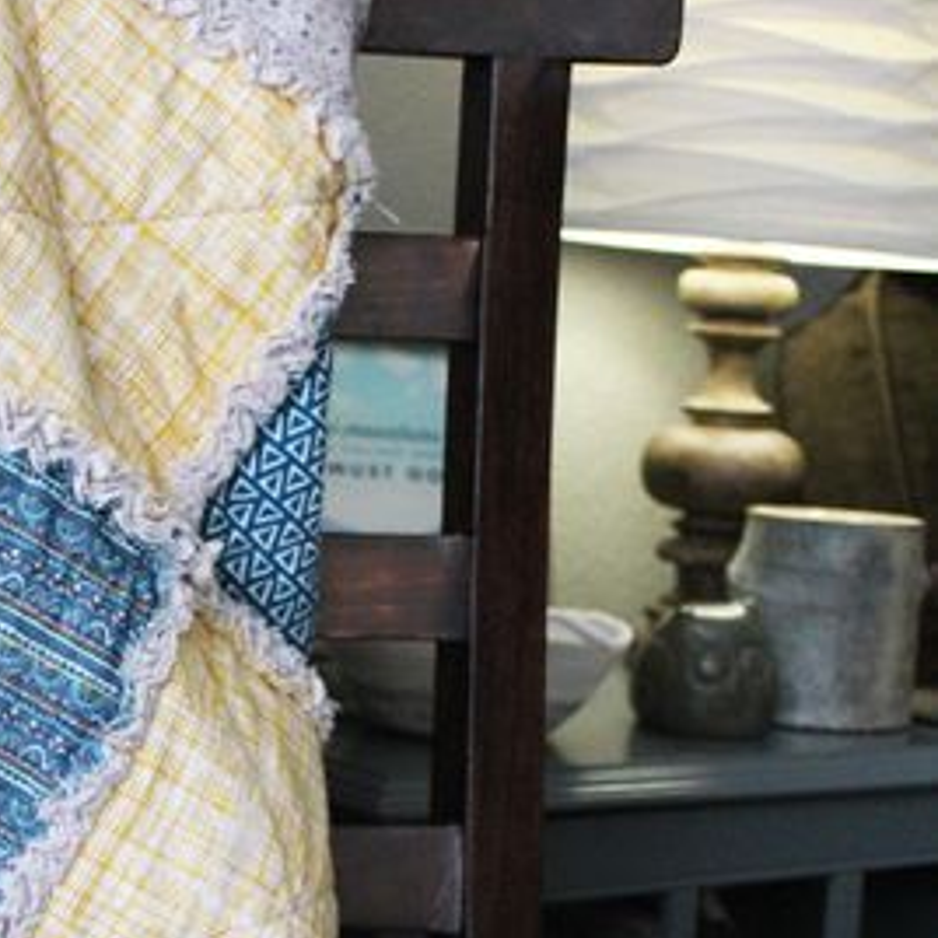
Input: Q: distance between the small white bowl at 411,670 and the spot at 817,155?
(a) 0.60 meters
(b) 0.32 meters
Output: b
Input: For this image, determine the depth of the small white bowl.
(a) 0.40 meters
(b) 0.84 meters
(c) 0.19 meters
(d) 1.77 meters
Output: d
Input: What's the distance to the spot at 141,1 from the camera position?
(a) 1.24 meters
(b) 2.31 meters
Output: a
